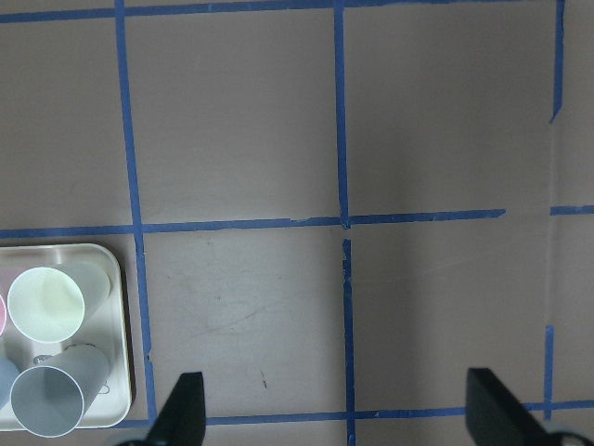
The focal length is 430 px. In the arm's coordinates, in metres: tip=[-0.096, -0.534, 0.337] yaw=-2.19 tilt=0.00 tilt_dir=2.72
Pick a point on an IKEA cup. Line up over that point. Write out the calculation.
IKEA cup: at (54, 392)
Where the gripper would land: (310, 242)
Gap right in the image ≈ -0.279 m
Gap up in the image ≈ -0.152 m
Image right, in the arm's axes = (cos(yaw), sin(yaw)) = (cos(-2.19), sin(-2.19)) = (-0.580, -0.814)
Image up, in the arm's axes = (-sin(yaw), cos(yaw)) = (0.814, -0.580)
Move = gap right · image right + gap up · image up = -0.279 · (-0.580, -0.814) + (-0.152) · (0.814, -0.580) = (0.038, 0.315) m
Target = tip + move = (-0.096, -0.534) + (0.038, 0.315) = (-0.058, -0.219) m
Length of the move = √(0.038² + 0.315²) = 0.317 m
Lined up before the move (within 0.02 m)? 0.317 ≥ 0.02, so no
